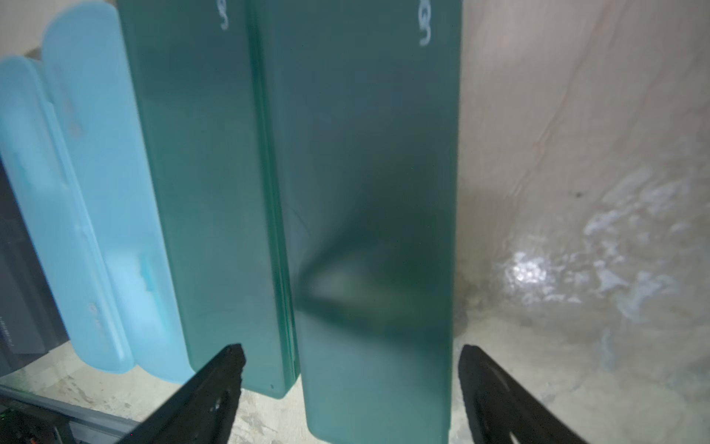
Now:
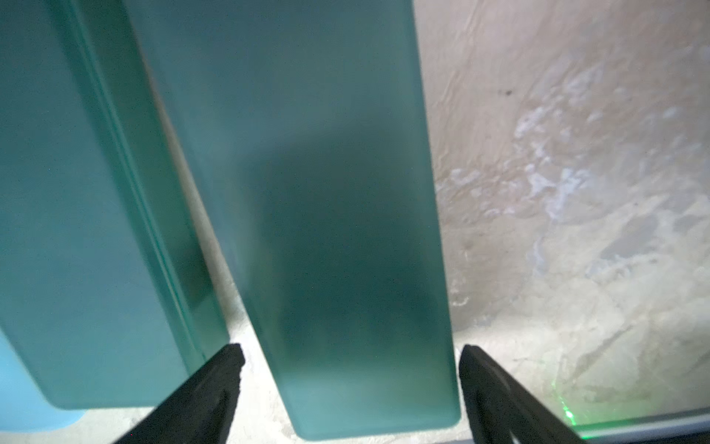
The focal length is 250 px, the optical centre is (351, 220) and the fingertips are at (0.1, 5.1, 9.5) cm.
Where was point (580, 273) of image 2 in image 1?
[661, 381]
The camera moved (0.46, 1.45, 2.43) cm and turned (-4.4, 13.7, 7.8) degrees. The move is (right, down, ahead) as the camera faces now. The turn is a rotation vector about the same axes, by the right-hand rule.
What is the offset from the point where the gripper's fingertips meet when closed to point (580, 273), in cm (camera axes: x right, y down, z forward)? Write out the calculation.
Same point in image 1: (661, 381)
Lens distortion: small
Corrected for the turn = (661, 381) rotated by (4.4, -13.7, -7.8) degrees = (548, 296)
Parallax in x = 548 - 580 = -32 px
Pixels from centre = 548 - 351 = 197 px
Depth = (focal length * move right - pixels from centre * move ahead) / parallax = (250 * 0.46 - 197 * 2.43) / (-32) = (115 - 478.71) / (-32) = -363.71 / (-32) = 11.4 cm
Right of the camera = (x - centre x) * depth / focal length = (580 - 351) * 11.4 / 250 = 10.4 cm
Down from the camera = (y - centre y) * depth / focal length = (273 - 220) * 11.4 / 250 = 2.4 cm
Offset = (right, down, depth) - fingertips = (10.4, 2.4, 11.4) - (0.1, 5.1, 9.5) = (10.3, -2.7, 1.9) cm
If I closed now, would that point be between the fingertips? no
